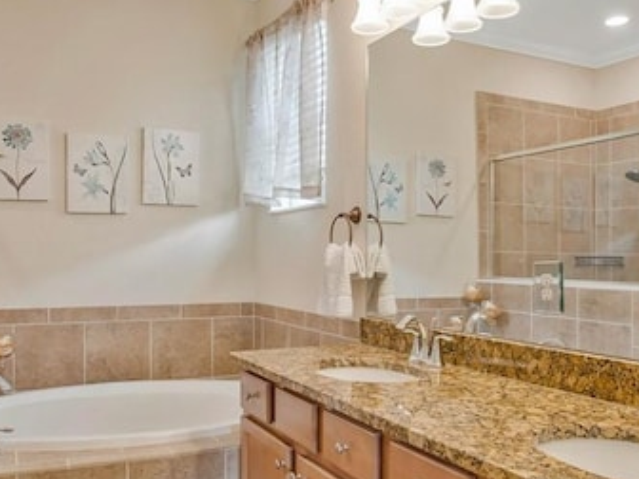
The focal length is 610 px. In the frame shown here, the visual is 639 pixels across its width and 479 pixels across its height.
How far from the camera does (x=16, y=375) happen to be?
2.87 metres

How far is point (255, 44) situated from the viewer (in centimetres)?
326

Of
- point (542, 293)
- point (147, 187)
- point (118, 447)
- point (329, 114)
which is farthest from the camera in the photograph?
point (147, 187)

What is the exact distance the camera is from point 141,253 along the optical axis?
10.5ft

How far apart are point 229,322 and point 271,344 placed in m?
0.29

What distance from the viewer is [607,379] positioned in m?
1.48

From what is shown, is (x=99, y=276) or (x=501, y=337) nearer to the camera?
(x=501, y=337)

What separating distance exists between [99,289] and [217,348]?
710 millimetres

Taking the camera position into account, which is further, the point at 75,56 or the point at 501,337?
the point at 75,56

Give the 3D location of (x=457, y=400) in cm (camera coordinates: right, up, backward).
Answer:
(33, -39, -149)

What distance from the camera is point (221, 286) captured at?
3395 mm

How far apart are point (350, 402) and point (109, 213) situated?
207 cm

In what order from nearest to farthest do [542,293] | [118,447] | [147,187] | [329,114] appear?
[542,293], [118,447], [329,114], [147,187]

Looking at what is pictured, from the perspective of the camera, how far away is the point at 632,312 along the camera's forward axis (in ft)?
4.82

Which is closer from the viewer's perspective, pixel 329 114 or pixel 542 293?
pixel 542 293

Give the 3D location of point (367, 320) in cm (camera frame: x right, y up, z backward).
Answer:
(18, -32, -241)

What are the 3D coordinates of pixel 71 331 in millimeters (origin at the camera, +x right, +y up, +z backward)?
(-1247, -464, -3011)

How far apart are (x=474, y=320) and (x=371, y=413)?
2.23 feet

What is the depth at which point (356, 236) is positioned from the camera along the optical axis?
8.15ft

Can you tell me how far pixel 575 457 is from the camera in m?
1.21

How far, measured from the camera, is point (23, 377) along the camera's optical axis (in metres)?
2.89

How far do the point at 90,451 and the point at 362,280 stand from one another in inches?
46.4

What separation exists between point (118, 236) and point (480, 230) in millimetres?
1955
